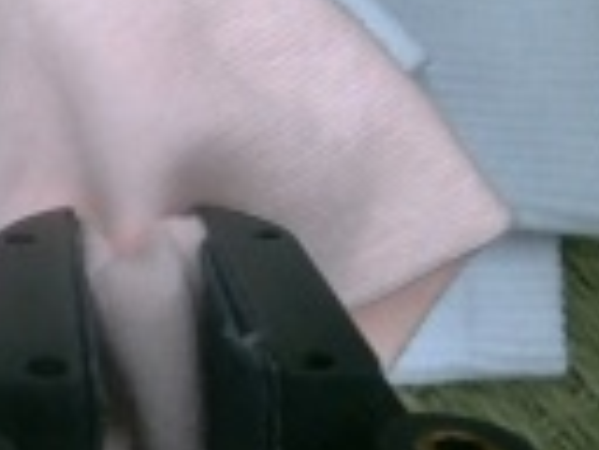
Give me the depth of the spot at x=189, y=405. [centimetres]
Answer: Around 9.3 cm
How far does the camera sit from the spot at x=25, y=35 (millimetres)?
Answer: Around 97 mm
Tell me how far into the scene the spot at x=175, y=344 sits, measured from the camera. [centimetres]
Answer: Around 9.1 cm
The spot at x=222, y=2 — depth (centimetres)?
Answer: Around 9.8 cm
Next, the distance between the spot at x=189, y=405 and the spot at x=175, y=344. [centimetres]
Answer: Around 0.6 cm
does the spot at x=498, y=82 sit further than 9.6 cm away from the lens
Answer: Yes
